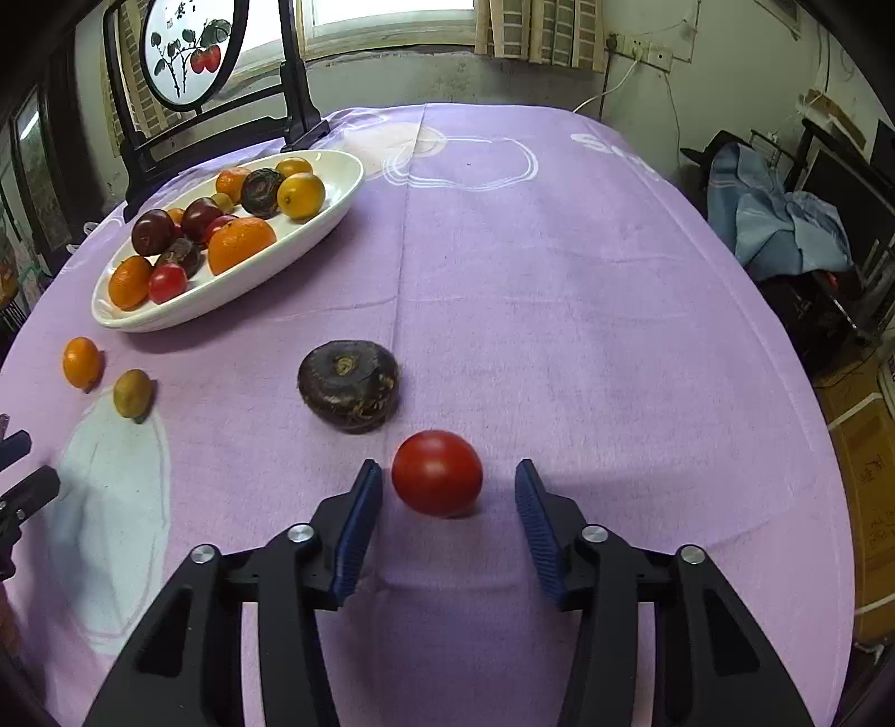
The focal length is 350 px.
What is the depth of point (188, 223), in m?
0.193
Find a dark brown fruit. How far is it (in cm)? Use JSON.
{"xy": [348, 386], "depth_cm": 12.7}
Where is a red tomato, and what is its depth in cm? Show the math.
Location: (437, 472)
Endpoints: (394, 456), (481, 491)
Span in the image = sqrt((481 - 394)^2 + (491 - 456)^2) = 94 px
True span: about 3.0 cm
Distance = focal length * true span / span in the image = 350 * 3.0 / 94 = 11.2 cm
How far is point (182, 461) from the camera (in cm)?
12.6
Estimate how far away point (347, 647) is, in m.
0.087
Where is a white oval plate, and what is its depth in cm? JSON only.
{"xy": [314, 235], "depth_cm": 17.8}
